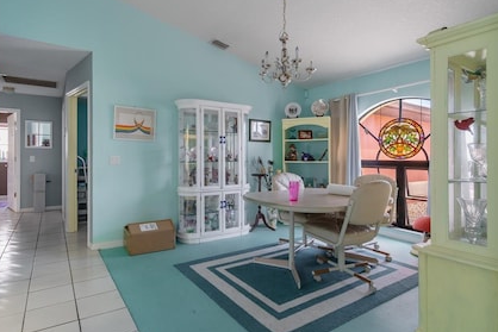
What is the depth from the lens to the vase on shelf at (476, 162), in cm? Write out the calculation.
Edge pixels: (476, 142), (478, 177)
Physical size across the line of sight ~ 18.5 cm
Size in pixels = sqrt((478 - 476)**2 + (177 - 142)**2) = 35 px
Focal length ~ 290 px
Depth = focal length * physical size / size in pixels = 290 * 18.5 / 35 = 153.3 cm
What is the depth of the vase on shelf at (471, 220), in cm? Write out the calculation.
Edge pixels: (472, 198), (472, 243)
Physical size across the line of sight ~ 23.6 cm
Size in pixels = 243 - 198 = 45 px
Depth = focal length * physical size / size in pixels = 290 * 23.6 / 45 = 152.1 cm
